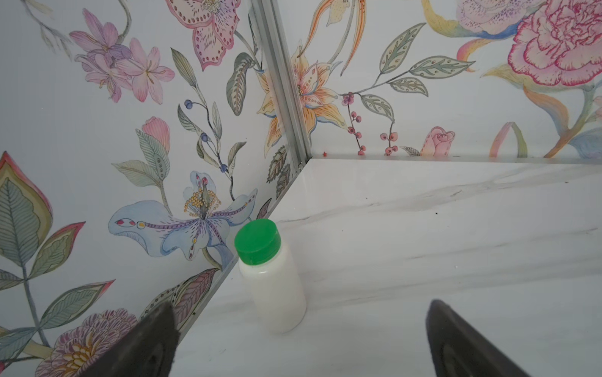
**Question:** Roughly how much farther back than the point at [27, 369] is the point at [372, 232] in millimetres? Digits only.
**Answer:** 117

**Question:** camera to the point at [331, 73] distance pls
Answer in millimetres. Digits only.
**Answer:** 477

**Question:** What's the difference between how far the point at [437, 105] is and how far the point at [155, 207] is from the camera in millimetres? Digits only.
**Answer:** 115

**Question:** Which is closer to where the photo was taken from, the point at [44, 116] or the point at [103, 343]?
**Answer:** point at [44, 116]

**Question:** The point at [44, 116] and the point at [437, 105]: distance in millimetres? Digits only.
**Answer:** 514

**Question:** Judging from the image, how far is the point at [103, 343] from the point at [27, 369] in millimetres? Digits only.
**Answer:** 58

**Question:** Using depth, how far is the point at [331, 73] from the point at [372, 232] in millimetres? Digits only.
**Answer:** 292

